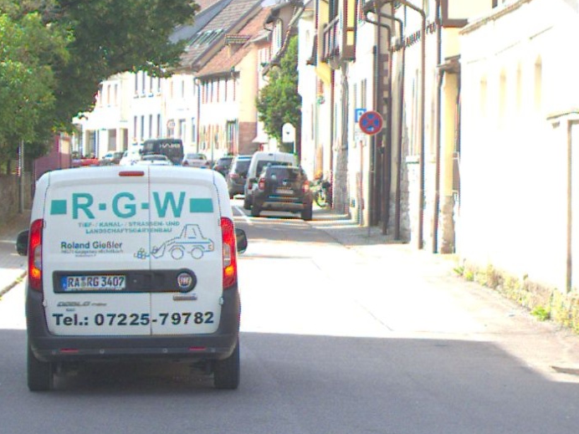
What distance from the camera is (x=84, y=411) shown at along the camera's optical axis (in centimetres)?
2187

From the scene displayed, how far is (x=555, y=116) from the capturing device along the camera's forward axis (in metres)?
37.0

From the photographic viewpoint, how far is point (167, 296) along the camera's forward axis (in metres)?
22.6

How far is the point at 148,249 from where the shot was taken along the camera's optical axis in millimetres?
22609

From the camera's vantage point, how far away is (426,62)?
227ft

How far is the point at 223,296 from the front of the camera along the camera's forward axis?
22636mm

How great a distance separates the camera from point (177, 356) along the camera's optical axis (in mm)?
22598

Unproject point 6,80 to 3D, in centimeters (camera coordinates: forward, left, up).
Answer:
(5505, 543, 259)

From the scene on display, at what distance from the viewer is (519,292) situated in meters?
40.0

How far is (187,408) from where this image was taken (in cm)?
2206

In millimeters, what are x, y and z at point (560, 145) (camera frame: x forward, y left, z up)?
(36848, -3471, 902)

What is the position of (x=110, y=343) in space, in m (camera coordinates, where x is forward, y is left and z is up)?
(22.58, 1.41, -0.99)
